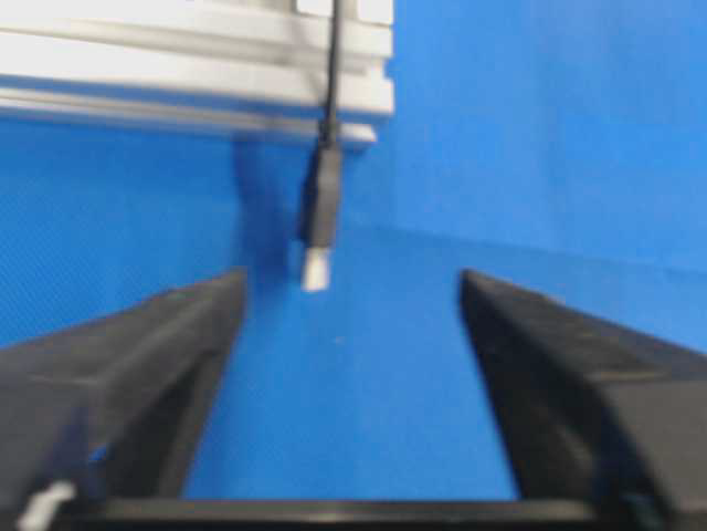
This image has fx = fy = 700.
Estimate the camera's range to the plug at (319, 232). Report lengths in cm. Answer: 19.3 cm.
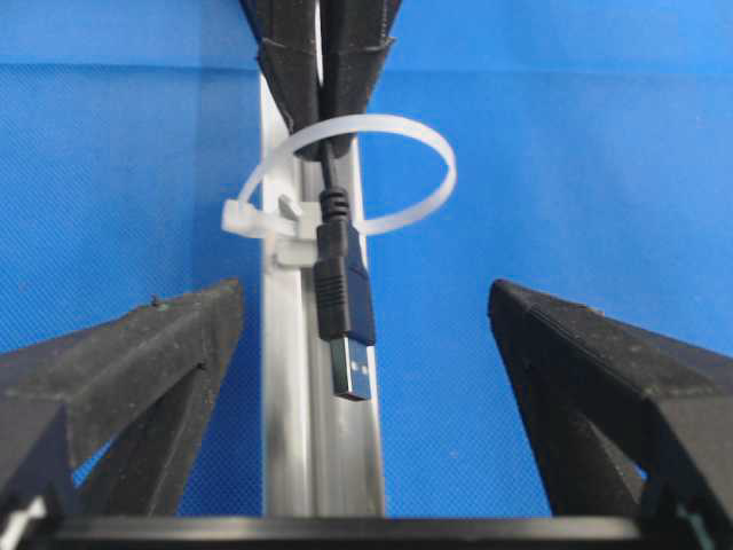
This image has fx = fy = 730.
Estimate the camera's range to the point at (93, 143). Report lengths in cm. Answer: 24.2 cm.
